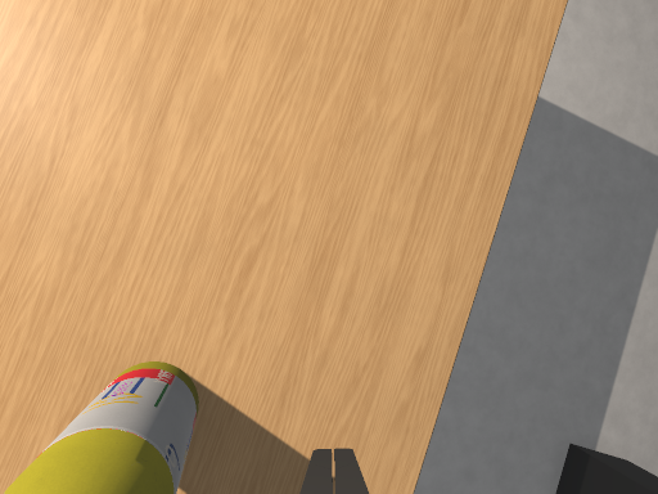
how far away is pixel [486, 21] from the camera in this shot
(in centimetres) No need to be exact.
Roughly 30 cm from the viewpoint.
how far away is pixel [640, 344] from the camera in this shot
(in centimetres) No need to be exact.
Roughly 136 cm from the viewpoint.
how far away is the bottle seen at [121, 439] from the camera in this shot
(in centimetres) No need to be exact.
Roughly 15 cm from the viewpoint.
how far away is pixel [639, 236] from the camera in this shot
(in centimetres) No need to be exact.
Roughly 136 cm from the viewpoint.
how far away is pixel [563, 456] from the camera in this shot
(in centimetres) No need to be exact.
Roughly 129 cm from the viewpoint.
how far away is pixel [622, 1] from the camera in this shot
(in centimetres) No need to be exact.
Roughly 135 cm from the viewpoint.
